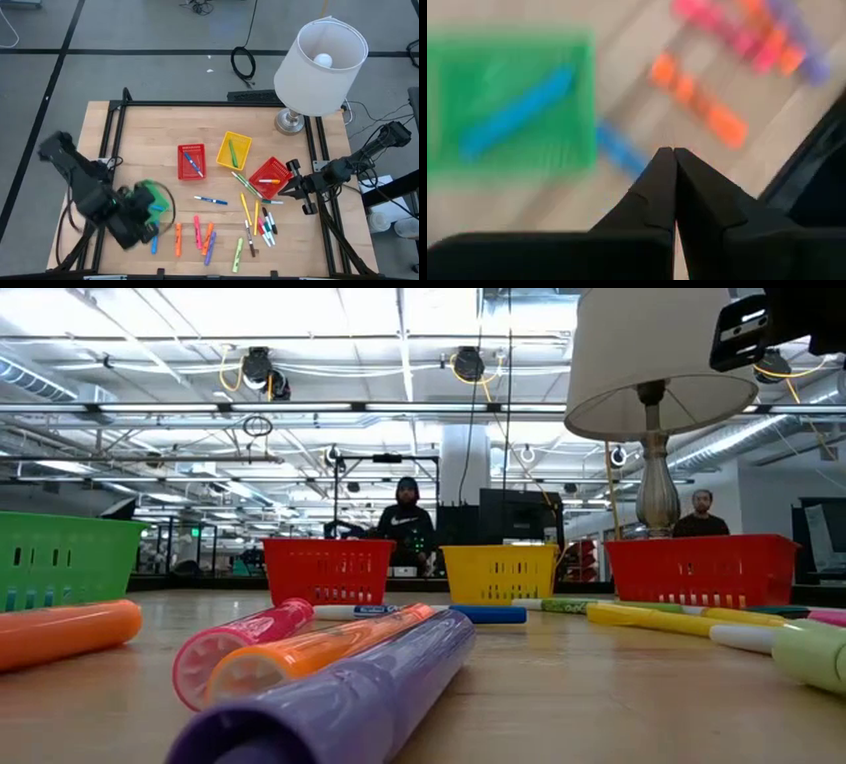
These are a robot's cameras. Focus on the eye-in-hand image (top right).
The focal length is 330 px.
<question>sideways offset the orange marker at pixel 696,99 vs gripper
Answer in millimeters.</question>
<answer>Right by 49 millimeters</answer>
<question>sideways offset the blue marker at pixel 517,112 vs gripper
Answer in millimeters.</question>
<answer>Left by 124 millimeters</answer>
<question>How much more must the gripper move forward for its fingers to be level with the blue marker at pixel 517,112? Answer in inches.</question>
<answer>7.3 inches</answer>
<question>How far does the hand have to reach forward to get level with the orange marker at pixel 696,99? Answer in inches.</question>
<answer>8.7 inches</answer>
